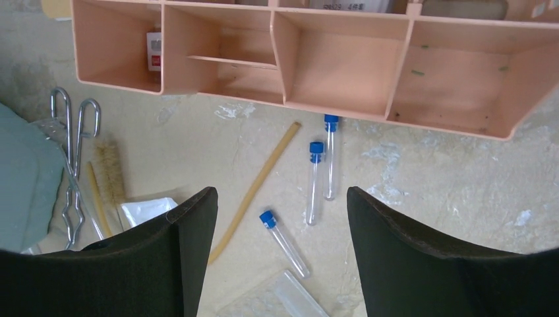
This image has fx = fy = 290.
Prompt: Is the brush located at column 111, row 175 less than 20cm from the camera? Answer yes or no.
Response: no

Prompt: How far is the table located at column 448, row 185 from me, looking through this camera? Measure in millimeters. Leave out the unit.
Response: 249

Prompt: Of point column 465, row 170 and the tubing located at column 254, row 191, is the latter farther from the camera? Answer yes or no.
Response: yes

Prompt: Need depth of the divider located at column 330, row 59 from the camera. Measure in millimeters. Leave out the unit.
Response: 228

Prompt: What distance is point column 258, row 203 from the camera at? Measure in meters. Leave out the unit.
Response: 0.308

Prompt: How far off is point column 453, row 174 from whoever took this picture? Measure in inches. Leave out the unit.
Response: 9.7

